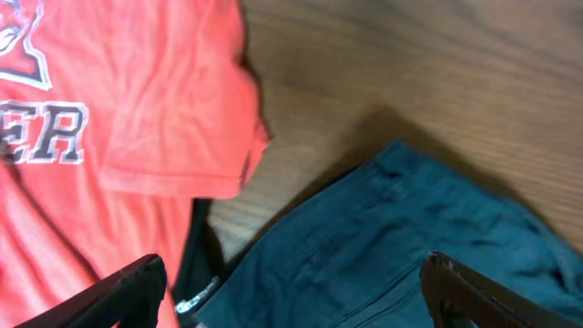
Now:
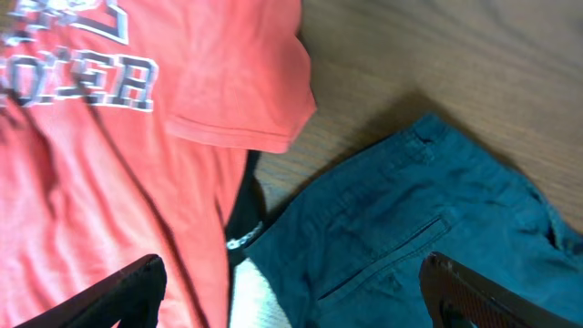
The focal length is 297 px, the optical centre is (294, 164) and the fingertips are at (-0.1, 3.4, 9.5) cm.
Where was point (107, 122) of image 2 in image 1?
[29, 180]
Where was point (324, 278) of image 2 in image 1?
out of view
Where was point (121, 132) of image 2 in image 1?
[49, 190]
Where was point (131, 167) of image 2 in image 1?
[60, 227]
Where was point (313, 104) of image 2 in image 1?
[265, 137]
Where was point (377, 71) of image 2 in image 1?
[338, 92]
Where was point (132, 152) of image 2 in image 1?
[62, 211]
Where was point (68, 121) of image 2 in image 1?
out of view
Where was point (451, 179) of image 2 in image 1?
[428, 216]
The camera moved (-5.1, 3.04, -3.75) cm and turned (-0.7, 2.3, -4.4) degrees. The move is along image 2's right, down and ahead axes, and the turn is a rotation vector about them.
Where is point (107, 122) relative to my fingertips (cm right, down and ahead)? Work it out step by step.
In image 1: (29, 180)
Lens distortion: small
Corrected for the turn = (29, 180) rotated by (0.7, -2.3, 4.4) degrees = (7, 155)
Shift in x = 7 - 107 = -100 px
Pixels from centre = 7 - 294 = -287 px
Depth = (focal length * move right - pixels from centre * move ahead) / shift = (297 * (-5.1) - (-287) * (-3.75)) / (-100) = (-1514.7 - 1076.25) / (-100) = -2590.95 / (-100) = 25.9 cm
Right of the camera ≈ -16.5 cm
Down from the camera ≈ -3.7 cm
Offset = (right, down, depth) - fingertips = (-16.5, -3.7, 25.9) - (-0.1, 3.4, 9.5) = (-16.4, -7.1, 16.4) cm
Is that point where the fingertips would close? no
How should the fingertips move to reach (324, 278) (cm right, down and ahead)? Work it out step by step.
In image 1: out of view, so can't triangulate
Estimated depth ≈ 27.4 cm
Right of the camera = (x - centre x) * depth / focal length = (324 - 294) * 27.4 / 297 = 2.8 cm
Down from the camera = (y - centre y) * depth / focal length = (278 - 164) * 27.4 / 297 = 10.5 cm
Offset = (right, down, depth) - fingertips = (2.8, 10.5, 27.4) - (-0.1, 3.4, 9.5) = (2.9, 7.1, 17.9) cm
Is that point where the fingertips would close? no
